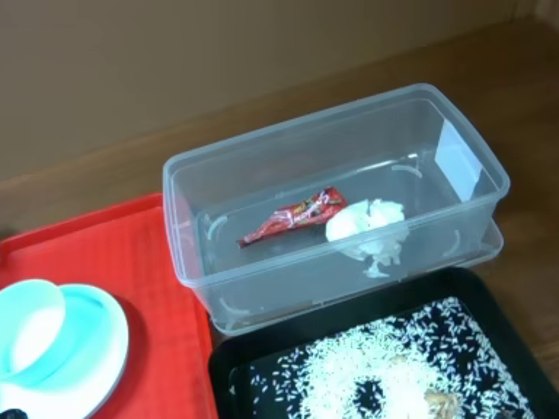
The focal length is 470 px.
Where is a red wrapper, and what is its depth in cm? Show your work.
Location: (313, 211)
Endpoints: (239, 242), (343, 198)
Apparent size = √((343 − 239)² + (242 − 198)²) = 113 px
True size ≈ 13.2 cm
Depth = focal length × true size ÷ apparent size = 470 × 13.2 ÷ 113 = 54.9 cm
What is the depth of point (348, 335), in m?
0.47
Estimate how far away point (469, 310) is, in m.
0.46
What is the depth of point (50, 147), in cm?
72.1
